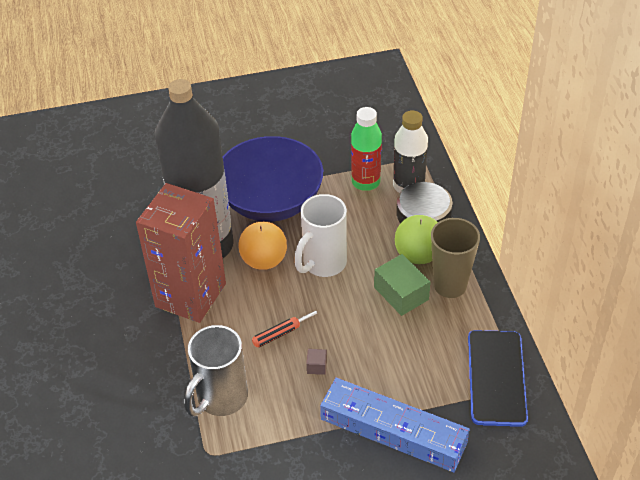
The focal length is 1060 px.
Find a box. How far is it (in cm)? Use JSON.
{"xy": [182, 251], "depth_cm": 141.1}
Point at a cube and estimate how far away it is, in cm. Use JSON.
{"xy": [316, 361], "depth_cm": 144.4}
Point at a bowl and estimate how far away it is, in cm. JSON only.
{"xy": [271, 177], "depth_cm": 170.9}
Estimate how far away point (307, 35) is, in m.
3.384
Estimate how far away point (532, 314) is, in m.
2.327
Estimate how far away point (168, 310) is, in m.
1.537
